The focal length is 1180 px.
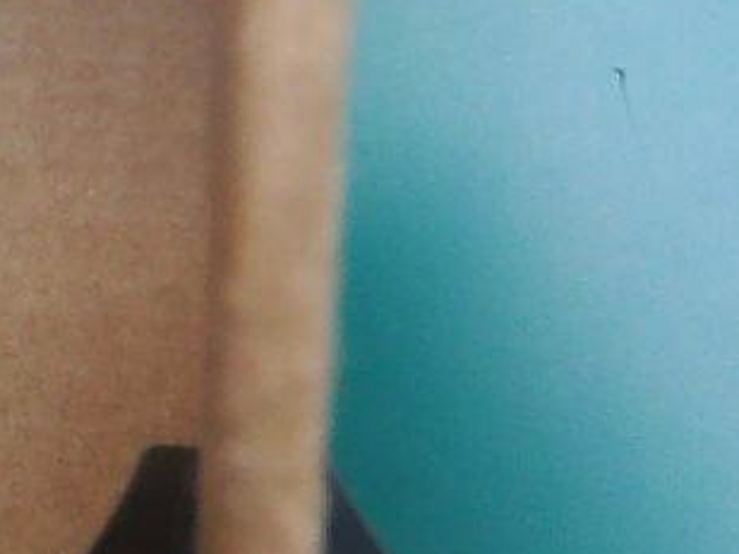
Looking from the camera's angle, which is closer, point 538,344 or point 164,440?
point 164,440

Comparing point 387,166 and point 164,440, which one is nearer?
point 164,440

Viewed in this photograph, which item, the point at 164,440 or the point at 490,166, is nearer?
the point at 164,440

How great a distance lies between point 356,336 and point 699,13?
10.4 cm

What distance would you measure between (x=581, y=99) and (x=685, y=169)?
0.087 ft

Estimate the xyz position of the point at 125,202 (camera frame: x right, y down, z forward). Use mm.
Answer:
(-31, -9, 148)

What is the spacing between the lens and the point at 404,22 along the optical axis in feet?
0.914

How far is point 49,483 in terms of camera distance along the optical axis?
0.155m

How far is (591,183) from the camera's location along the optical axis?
27.0cm

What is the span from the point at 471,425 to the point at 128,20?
15.1 cm

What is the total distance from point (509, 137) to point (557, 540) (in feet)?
0.290

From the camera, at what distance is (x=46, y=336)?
15.0cm

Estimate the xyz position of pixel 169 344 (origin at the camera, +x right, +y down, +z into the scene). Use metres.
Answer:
(-0.026, 0.009, 0.152)

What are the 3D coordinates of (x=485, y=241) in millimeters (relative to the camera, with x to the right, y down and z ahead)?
(26, -8, 272)

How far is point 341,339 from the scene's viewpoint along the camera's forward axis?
0.274 metres

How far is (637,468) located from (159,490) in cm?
17.5

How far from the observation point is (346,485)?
270 millimetres

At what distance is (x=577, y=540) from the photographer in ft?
0.864

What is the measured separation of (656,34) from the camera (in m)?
0.271

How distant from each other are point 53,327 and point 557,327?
14.3 cm

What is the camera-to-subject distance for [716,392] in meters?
0.263
